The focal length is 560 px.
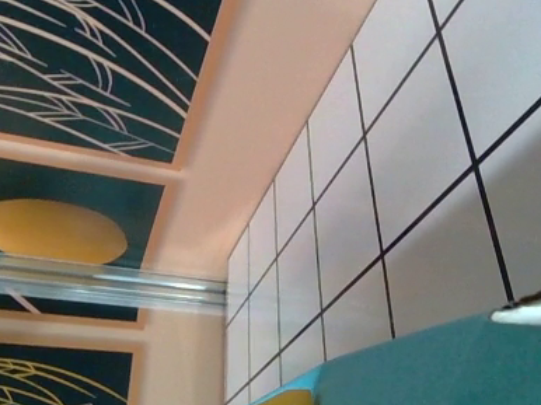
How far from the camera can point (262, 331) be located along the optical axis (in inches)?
22.59

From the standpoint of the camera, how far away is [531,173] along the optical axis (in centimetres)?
23.5

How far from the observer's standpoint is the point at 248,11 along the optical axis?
43.8cm

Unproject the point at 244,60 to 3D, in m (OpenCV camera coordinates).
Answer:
(-0.021, -0.120, 0.479)

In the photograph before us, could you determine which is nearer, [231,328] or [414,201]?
[414,201]

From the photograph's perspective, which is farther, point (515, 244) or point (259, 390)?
point (259, 390)

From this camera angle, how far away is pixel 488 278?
0.822 ft

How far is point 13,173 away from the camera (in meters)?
0.608

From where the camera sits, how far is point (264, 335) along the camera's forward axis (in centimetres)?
56.6

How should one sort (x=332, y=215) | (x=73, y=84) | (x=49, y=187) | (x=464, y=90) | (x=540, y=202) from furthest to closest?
(x=49, y=187), (x=73, y=84), (x=332, y=215), (x=464, y=90), (x=540, y=202)

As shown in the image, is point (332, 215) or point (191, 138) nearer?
point (332, 215)

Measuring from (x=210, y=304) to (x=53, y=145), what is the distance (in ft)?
1.175

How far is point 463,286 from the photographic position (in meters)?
0.268

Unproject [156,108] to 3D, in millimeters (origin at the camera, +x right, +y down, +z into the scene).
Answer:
(-106, -87, 528)

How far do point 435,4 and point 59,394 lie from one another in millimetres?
645

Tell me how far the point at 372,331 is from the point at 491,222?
0.125m

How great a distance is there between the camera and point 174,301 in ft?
2.666

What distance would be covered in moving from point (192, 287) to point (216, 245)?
0.371ft

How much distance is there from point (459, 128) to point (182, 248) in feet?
1.691

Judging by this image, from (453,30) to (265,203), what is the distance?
1.163 ft

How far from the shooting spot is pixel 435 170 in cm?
30.9

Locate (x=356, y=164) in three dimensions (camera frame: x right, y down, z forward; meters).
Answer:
(0.065, -0.028, 0.414)

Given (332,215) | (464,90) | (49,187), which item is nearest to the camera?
(464,90)
